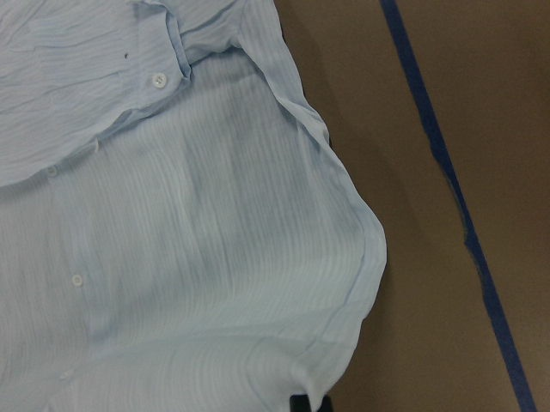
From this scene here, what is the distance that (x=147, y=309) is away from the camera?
0.357 m

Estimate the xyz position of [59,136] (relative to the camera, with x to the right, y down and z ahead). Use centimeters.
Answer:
(-20.1, -6.4, 36.8)

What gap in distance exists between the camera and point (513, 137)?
259 millimetres

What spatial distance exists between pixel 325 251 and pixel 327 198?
1.60 inches

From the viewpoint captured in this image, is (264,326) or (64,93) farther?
(64,93)

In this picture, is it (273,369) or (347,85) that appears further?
(347,85)

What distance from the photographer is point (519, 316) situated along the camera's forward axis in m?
0.268

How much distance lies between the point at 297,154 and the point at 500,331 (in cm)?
18.9

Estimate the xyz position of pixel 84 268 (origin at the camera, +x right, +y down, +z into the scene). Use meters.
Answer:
(-0.182, 0.060, 0.378)

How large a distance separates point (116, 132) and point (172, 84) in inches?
2.73

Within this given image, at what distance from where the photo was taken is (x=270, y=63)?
0.963ft

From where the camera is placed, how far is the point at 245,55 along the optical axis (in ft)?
1.023

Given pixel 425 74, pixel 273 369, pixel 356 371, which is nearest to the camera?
pixel 273 369

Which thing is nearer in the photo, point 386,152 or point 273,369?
point 273,369

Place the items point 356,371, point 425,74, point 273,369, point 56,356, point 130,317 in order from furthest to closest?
point 56,356 > point 130,317 > point 356,371 > point 425,74 > point 273,369

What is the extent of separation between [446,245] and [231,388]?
174mm

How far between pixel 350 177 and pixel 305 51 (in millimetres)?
101

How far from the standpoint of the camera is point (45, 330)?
1.303 ft

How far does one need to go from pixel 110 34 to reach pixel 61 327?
281 mm

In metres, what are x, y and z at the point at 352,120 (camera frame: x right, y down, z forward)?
(0.056, -0.062, 0.291)

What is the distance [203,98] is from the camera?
12.78 inches

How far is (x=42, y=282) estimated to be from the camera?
0.395m

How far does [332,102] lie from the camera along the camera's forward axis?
0.295m
